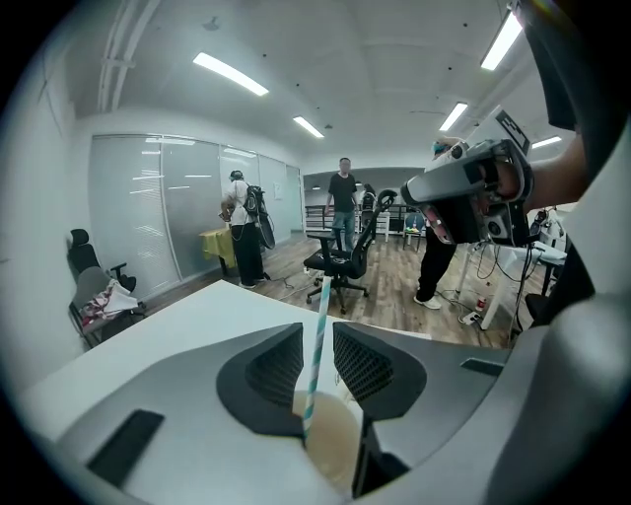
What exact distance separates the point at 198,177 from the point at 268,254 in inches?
75.35

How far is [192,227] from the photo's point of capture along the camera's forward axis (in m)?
1.94

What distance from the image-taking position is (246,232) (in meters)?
1.60

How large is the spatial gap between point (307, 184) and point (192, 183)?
4.21 meters

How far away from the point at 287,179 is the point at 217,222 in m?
2.51

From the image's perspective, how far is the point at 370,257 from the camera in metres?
2.53

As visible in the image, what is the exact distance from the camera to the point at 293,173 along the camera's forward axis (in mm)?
4277

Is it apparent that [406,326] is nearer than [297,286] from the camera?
Yes

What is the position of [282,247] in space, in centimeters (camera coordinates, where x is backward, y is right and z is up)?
(-351.0, -79.9, 12.2)

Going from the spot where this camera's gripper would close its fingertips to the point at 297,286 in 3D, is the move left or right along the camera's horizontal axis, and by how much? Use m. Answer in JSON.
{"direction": "left", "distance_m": 0.234}

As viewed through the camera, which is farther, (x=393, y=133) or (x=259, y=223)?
(x=393, y=133)

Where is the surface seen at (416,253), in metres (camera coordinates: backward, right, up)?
(-2.571, 1.955, -0.035)

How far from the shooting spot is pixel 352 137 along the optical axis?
367.5cm

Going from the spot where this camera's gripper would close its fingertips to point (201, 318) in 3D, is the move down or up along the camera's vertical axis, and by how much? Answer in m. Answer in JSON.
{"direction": "down", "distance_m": 0.104}

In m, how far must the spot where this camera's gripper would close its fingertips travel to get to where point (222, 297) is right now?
0.38

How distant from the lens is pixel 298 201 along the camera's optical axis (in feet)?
15.44

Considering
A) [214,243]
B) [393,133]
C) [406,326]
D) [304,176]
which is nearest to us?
[406,326]

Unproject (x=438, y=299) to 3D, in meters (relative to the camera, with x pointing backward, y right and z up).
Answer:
(-1.298, 1.317, -0.509)

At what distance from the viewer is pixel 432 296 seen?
4.069 ft

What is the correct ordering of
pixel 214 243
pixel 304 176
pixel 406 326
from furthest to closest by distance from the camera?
pixel 304 176, pixel 214 243, pixel 406 326

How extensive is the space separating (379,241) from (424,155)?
9.162 ft

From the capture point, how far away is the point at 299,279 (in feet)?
6.36

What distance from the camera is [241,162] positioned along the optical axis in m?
2.57

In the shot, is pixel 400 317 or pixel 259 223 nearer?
pixel 400 317

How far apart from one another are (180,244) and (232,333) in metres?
2.43

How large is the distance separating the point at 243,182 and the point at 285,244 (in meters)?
2.26

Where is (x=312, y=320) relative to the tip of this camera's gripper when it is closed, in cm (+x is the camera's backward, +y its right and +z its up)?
(-18.6, -1.6, -8.9)
